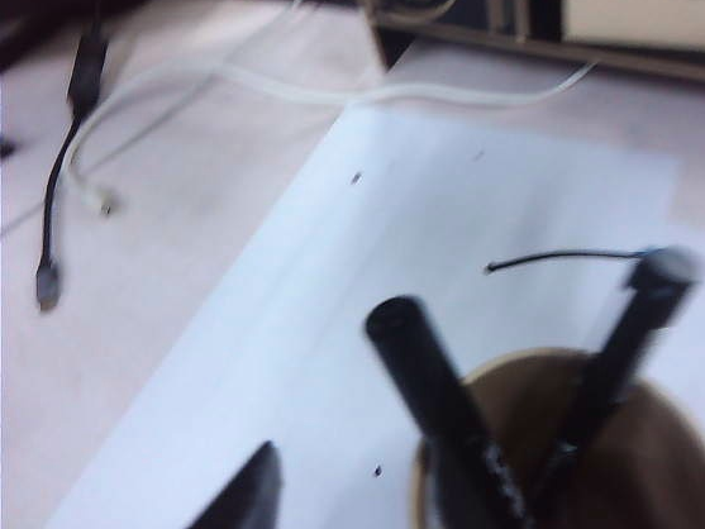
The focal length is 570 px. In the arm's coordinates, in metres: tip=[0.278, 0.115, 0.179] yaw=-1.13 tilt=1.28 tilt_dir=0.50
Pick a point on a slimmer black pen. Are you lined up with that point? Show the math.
Slimmer black pen: at (627, 332)
Where the gripper would land, going straight down: below the image
Offset right in the image ≈ 0.053 m
Offset up in the image ≈ 0.037 m
Image right, in the arm's axes = (cos(yaw), sin(yaw)) = (cos(-1.13), sin(-1.13)) = (0.427, -0.904)
Image up, in the arm's axes = (-sin(yaw), cos(yaw)) = (0.904, 0.427)
Move = offset right × image right + offset up × image up = 0.053 × (0.427, -0.904) + 0.037 × (0.904, 0.427) = (0.056, -0.032) m
Target = tip + move = (0.278, 0.115) + (0.056, -0.032) = (0.334, 0.083) m
Distance to move = √(0.056² + (-0.032)²) = 0.064 m
Lined up (within 0.02 m)? 0.064 ≥ 0.02, so no
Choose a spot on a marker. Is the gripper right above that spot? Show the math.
Marker: at (437, 395)
Where the gripper would land, going straight down: below the image
Offset right in the image ≈ 0.008 m
Offset up in the image ≈ 0.024 m
Image right, in the arm's axes = (cos(yaw), sin(yaw)) = (cos(-1.13), sin(-1.13)) = (0.427, -0.904)
Image up, in the arm's axes = (-sin(yaw), cos(yaw)) = (0.904, 0.427)
Move = offset right × image right + offset up × image up = 0.008 × (0.427, -0.904) + 0.024 × (0.904, 0.427) = (0.025, 0.003) m
Target = tip + move = (0.278, 0.115) + (0.025, 0.003) = (0.303, 0.118) m
Distance to move = √(0.025² + 0.003²) = 0.025 m
Lined up (within 0.02 m)? 0.025 ≥ 0.02, so no
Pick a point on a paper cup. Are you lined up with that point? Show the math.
Paper cup: at (658, 427)
Where the gripper would land, going straight down: below the image
Offset right in the image ≈ 0.062 m
Offset up in the image ≈ 0.027 m
Image right, in the arm's axes = (cos(yaw), sin(yaw)) = (cos(-1.13), sin(-1.13)) = (0.427, -0.904)
Image up, in the arm's axes = (-sin(yaw), cos(yaw)) = (0.904, 0.427)
Move = offset right × image right + offset up × image up = 0.062 × (0.427, -0.904) + 0.027 × (0.904, 0.427) = (0.051, -0.045) m
Target = tip + move = (0.278, 0.115) + (0.051, -0.045) = (0.329, 0.070) m
Distance to move = √(0.051² + (-0.045)²) = 0.068 m
Lined up (within 0.02 m)? 0.068 ≥ 0.02, so no
